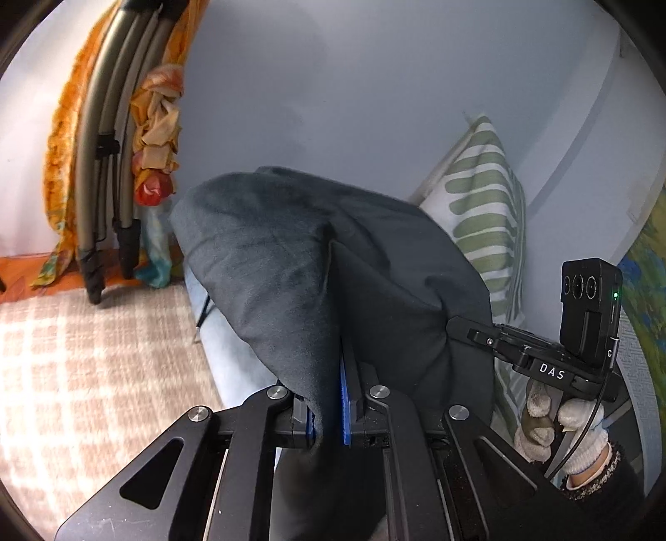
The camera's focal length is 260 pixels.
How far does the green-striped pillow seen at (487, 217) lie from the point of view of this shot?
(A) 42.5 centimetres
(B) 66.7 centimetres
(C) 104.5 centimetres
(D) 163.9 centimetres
(A)
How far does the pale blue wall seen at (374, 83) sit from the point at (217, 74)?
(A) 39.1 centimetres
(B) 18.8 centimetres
(B)
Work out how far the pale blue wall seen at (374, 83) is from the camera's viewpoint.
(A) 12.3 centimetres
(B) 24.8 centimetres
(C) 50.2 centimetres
(B)
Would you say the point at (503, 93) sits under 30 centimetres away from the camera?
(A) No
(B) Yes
(A)
